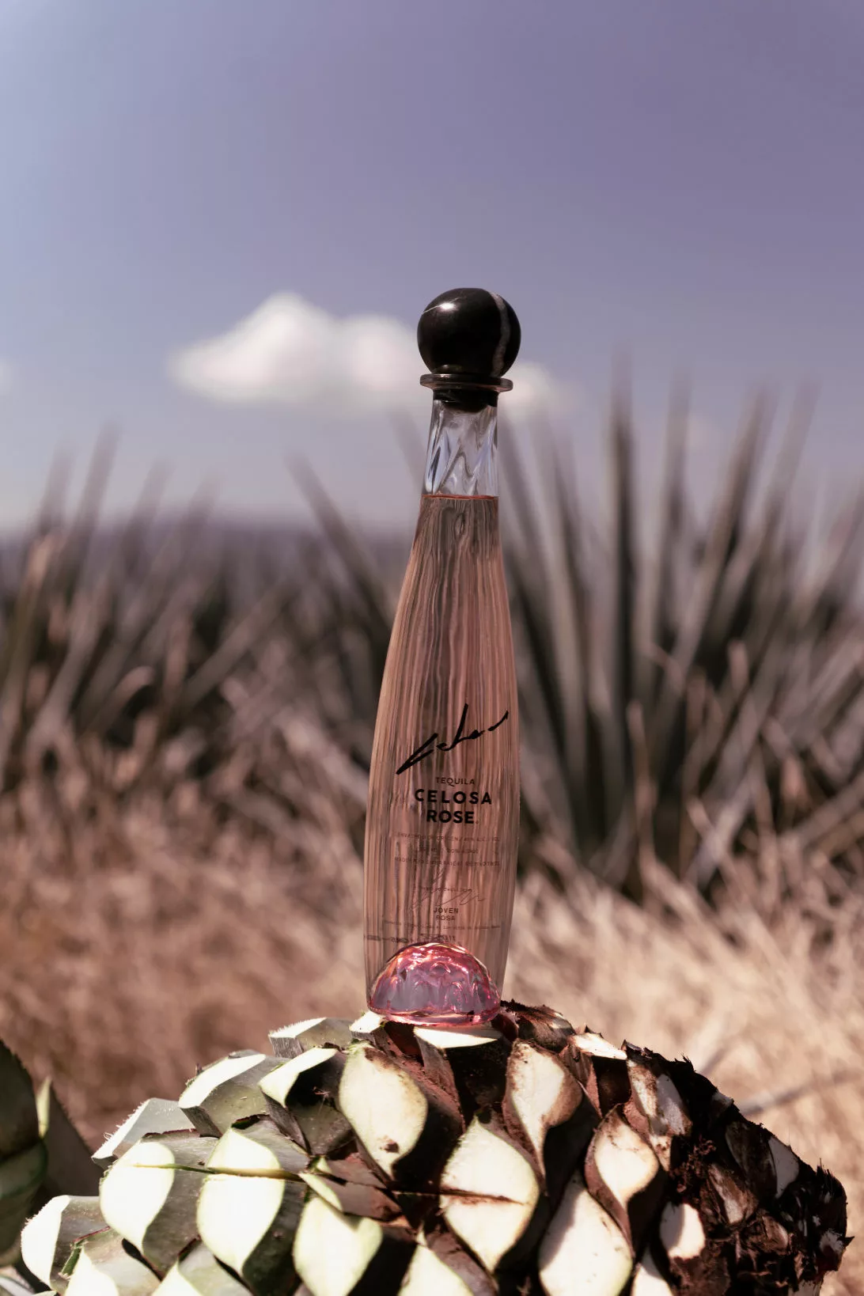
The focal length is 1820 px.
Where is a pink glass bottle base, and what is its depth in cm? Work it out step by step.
Pixel: (434, 987)
Edges: (374, 984), (498, 993)
Apparent size = √((498 − 374)² + (993 − 984)²) = 124 px
Physical size ≈ 5.3 cm
Depth = focal length × physical size / apparent size = 1820 × 5.3 / 124 = 77.8 cm
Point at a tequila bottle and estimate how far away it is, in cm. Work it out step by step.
Pixel: (447, 704)
Edges: (432, 1020), (468, 289)
Apparent size = √((468 − 432)² + (1020 − 289)²) = 732 px
Physical size ≈ 35.7 cm
Depth = focal length × physical size / apparent size = 1820 × 35.7 / 732 = 88.8 cm
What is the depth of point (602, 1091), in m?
0.659
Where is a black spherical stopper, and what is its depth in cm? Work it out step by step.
Pixel: (469, 339)
Edges: (426, 308), (509, 367)
Apparent size = √((509 − 426)² + (367 − 308)²) = 102 px
Physical size ≈ 4.8 cm
Depth = focal length × physical size / apparent size = 1820 × 4.8 / 102 = 85.6 cm
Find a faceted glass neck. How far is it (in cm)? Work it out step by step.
Pixel: (461, 451)
Edges: (459, 494), (464, 410)
Apparent size = √((464 − 459)² + (494 − 410)²) = 84 px
Physical size ≈ 4.2 cm
Depth = focal length × physical size / apparent size = 1820 × 4.2 / 84 = 91.0 cm
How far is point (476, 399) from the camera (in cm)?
87.6
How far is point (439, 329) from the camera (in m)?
0.848
